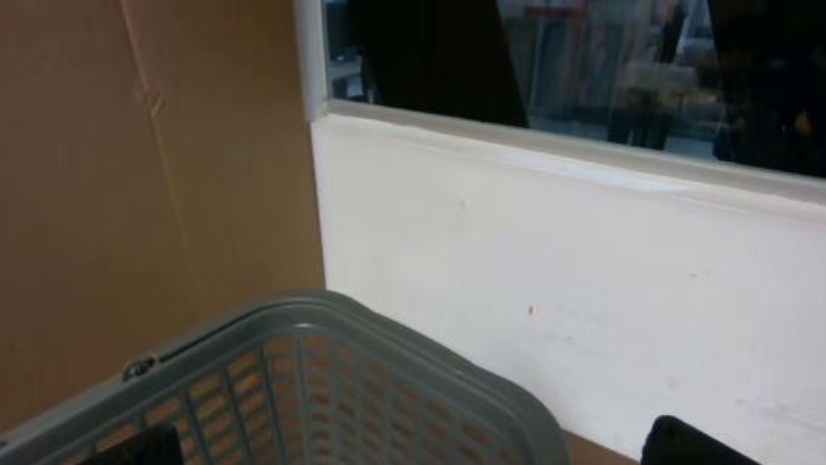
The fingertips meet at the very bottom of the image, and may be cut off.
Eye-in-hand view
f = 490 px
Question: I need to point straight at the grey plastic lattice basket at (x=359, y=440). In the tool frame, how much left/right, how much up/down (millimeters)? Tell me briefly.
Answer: Move the gripper 51 millimetres left and 281 millimetres down.

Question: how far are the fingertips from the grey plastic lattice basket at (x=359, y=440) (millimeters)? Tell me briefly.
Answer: approx 399 millimetres

